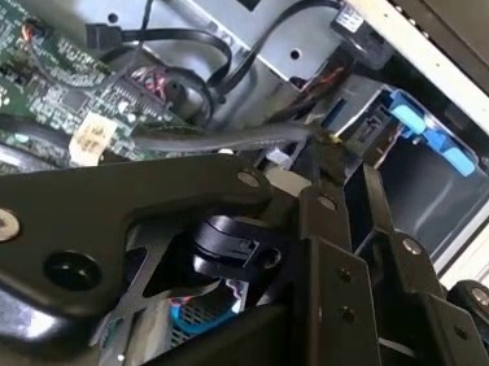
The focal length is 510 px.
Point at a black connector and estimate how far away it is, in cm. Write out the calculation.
Position in the image: (104, 36)
Opposite edges: (86, 36), (123, 36)
Size in the image = 123 − 86 = 37 px
True size ≈ 1.9 cm
Depth = focal length × true size / size in the image = 510 × 1.9 / 37 = 26.2 cm
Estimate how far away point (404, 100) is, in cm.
21.3
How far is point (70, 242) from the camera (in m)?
0.072
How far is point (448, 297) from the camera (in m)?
0.115
